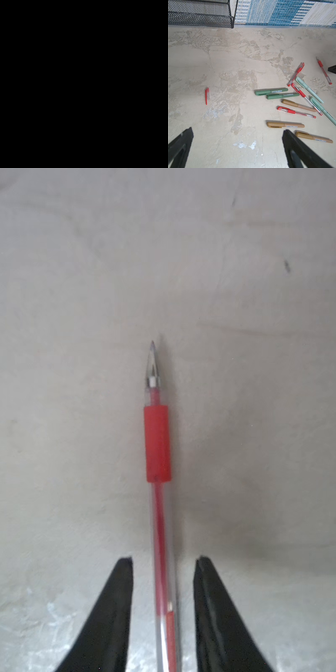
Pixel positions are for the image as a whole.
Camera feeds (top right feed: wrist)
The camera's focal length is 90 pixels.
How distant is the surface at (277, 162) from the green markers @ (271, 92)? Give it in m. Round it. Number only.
0.20
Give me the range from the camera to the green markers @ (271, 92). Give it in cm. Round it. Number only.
36
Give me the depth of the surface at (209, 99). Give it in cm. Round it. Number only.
29
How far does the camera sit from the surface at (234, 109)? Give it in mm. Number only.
309
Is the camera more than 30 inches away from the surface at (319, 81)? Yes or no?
No
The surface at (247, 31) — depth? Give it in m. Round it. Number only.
0.45
